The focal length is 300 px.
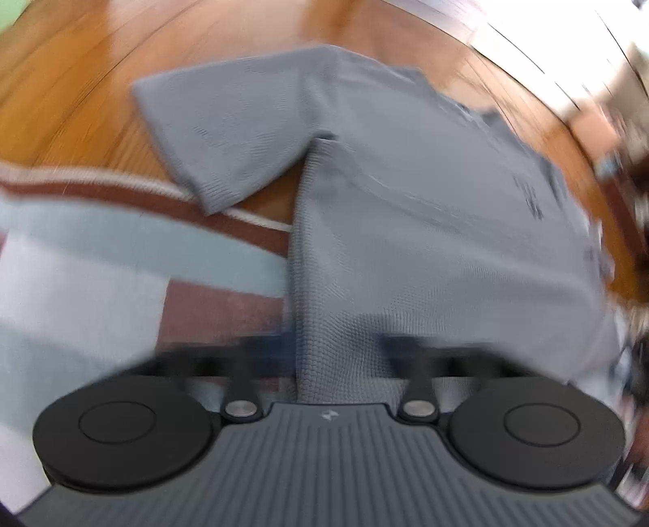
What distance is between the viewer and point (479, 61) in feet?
2.45

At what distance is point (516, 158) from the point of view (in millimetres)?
417

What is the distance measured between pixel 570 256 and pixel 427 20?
0.92 metres

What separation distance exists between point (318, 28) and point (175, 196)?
16.20 inches

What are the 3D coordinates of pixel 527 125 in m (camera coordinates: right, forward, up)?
(0.507, 0.603, 0.340)

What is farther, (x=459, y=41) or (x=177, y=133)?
(x=459, y=41)

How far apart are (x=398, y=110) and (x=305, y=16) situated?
293 millimetres

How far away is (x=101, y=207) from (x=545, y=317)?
40.1 cm

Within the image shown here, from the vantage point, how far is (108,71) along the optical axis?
0.21 meters

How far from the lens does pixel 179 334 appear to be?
143 mm

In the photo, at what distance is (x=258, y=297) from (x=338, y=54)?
0.33 meters

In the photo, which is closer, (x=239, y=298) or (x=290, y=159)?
(x=239, y=298)

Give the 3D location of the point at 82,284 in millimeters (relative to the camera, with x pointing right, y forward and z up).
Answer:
(-142, 130, -16)

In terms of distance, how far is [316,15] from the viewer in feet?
1.40

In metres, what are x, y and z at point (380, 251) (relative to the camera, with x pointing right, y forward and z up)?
(0.035, 0.212, 0.004)

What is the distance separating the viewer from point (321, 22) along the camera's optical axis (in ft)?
1.36

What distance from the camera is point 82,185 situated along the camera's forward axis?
0.15m

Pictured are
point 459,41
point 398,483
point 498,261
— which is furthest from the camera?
point 459,41

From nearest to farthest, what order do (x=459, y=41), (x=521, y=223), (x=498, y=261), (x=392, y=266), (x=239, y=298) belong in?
(x=239, y=298), (x=392, y=266), (x=498, y=261), (x=521, y=223), (x=459, y=41)

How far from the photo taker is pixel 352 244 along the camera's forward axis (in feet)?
0.68

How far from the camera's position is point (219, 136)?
21.3 centimetres

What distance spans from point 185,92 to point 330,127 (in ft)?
0.46
